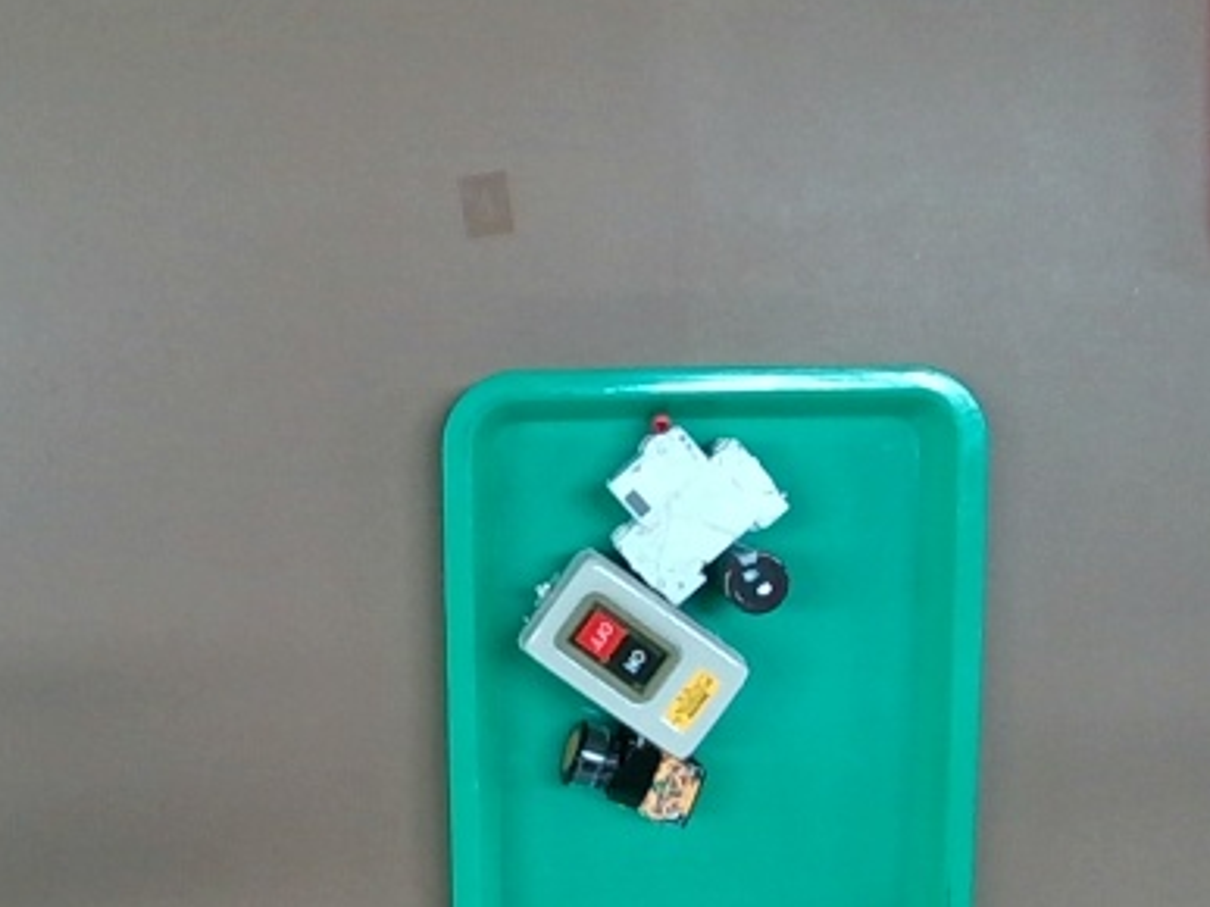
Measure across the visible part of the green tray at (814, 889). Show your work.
Real size ~ 26.2 cm
Edges: (448, 697), (977, 697)
Size in pixels = 977 - 448 = 529 px
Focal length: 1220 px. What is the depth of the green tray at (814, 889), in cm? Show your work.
Depth = focal length * real size / size in pixels = 1220 * 26.2 / 529 = 60.4 cm
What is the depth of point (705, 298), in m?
0.599
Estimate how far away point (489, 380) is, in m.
0.594
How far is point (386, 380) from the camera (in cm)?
60.3
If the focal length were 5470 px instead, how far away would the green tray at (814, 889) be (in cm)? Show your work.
Depth = focal length * real size / size in pixels = 5470 * 26.2 / 529 = 270.9 cm
